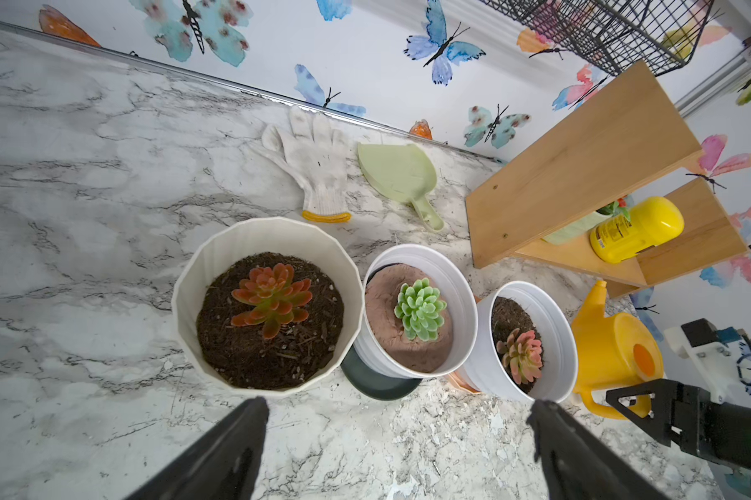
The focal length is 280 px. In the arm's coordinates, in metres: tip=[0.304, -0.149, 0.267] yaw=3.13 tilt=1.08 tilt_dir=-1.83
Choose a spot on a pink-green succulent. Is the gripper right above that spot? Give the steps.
Pink-green succulent: at (520, 353)
Spot straight below the gripper: (299, 432)
Error right in the image ~ 0.221 m
Error up in the image ~ 0.072 m
Image right, in the arm's axes = (cos(yaw), sin(yaw)) = (cos(3.13), sin(3.13)) = (-1.000, 0.012)
Image up, in the arm's axes = (-sin(yaw), cos(yaw)) = (-0.012, -1.000)
Move = error right * image right + error up * image up = 0.221 * (-1.000, 0.012) + 0.072 * (-0.012, -1.000) = (-0.222, -0.069) m
Target = tip + move = (0.304, -0.149) + (-0.222, -0.069) = (0.082, -0.218) m
Distance to move = sqrt((-0.222)**2 + (-0.069)**2) = 0.232 m
Lined up (within 0.02 m)? 0.232 >= 0.02, so no
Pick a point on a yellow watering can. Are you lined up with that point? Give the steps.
Yellow watering can: at (614, 346)
Spot straight below the gripper: (299, 432)
Error right in the image ~ 0.366 m
Error up in the image ~ 0.088 m
Image right, in the arm's axes = (cos(yaw), sin(yaw)) = (cos(3.13), sin(3.13)) = (-1.000, 0.012)
Image up, in the arm's axes = (-sin(yaw), cos(yaw)) = (-0.012, -1.000)
Move = error right * image right + error up * image up = 0.366 * (-1.000, 0.012) + 0.088 * (-0.012, -1.000) = (-0.367, -0.084) m
Target = tip + move = (0.304, -0.149) + (-0.367, -0.084) = (-0.063, -0.233) m
Distance to move = sqrt((-0.367)**2 + (-0.084)**2) = 0.376 m
Lined up (within 0.02 m)? 0.376 >= 0.02, so no
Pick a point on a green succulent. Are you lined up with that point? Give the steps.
Green succulent: at (418, 309)
Spot straight below the gripper: (299, 432)
Error right in the image ~ 0.085 m
Error up in the image ~ 0.098 m
Image right, in the arm's axes = (cos(yaw), sin(yaw)) = (cos(3.13), sin(3.13)) = (-1.000, 0.012)
Image up, in the arm's axes = (-sin(yaw), cos(yaw)) = (-0.012, -1.000)
Move = error right * image right + error up * image up = 0.085 * (-1.000, 0.012) + 0.098 * (-0.012, -1.000) = (-0.086, -0.097) m
Target = tip + move = (0.304, -0.149) + (-0.086, -0.097) = (0.218, -0.246) m
Distance to move = sqrt((-0.086)**2 + (-0.097)**2) = 0.130 m
Lined up (within 0.02 m)? 0.130 >= 0.02, so no
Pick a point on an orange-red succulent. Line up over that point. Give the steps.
Orange-red succulent: at (271, 298)
Spot straight below the gripper: (299, 432)
Error right in the image ~ -0.052 m
Error up in the image ~ 0.088 m
Image right, in the arm's axes = (cos(yaw), sin(yaw)) = (cos(3.13), sin(3.13)) = (-1.000, 0.012)
Image up, in the arm's axes = (-sin(yaw), cos(yaw)) = (-0.012, -1.000)
Move = error right * image right + error up * image up = -0.052 * (-1.000, 0.012) + 0.088 * (-0.012, -1.000) = (0.051, -0.089) m
Target = tip + move = (0.304, -0.149) + (0.051, -0.089) = (0.355, -0.238) m
Distance to move = sqrt(0.051**2 + (-0.089)**2) = 0.103 m
Already lined up (within 0.02 m)? 0.103 >= 0.02, so no
